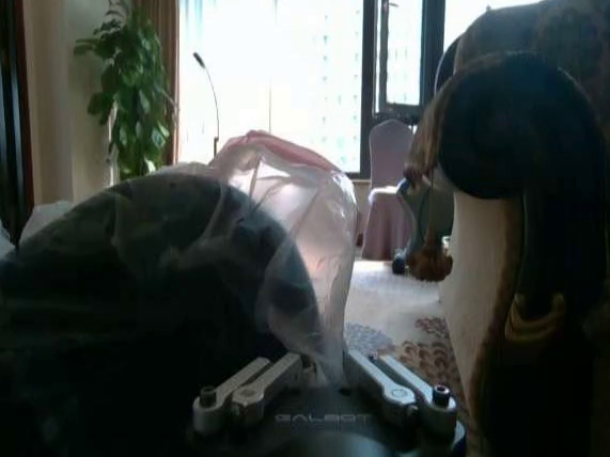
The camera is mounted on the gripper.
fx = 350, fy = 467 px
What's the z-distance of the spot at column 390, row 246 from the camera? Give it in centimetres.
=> Maybe 269.8 centimetres.
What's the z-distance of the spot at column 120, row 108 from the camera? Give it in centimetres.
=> Maybe 293.6 centimetres.
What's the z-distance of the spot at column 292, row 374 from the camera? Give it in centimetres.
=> Maybe 16.8 centimetres.
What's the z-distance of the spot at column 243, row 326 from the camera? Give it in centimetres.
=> Maybe 19.6 centimetres.
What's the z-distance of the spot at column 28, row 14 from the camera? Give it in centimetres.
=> Maybe 294.8 centimetres.
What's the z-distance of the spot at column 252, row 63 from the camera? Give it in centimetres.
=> Maybe 346.5 centimetres.
